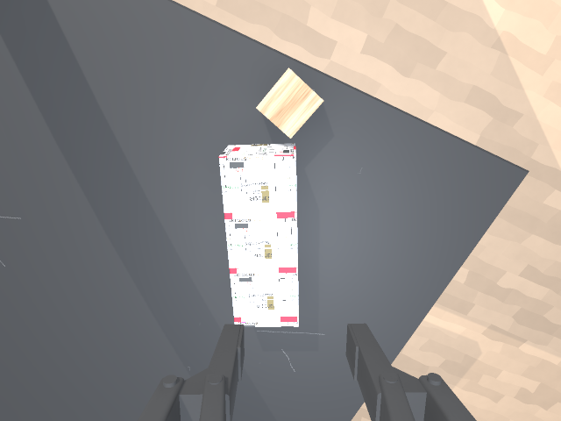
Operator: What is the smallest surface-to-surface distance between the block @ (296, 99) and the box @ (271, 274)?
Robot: 1 cm
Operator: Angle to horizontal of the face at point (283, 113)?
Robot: 0 degrees
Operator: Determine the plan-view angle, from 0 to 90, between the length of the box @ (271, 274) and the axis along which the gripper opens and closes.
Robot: 88 degrees
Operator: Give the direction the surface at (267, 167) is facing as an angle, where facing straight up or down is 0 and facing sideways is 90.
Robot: 0 degrees
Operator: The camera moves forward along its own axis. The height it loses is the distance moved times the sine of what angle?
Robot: 69 degrees
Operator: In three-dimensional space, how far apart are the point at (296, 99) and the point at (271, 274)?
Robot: 18 cm
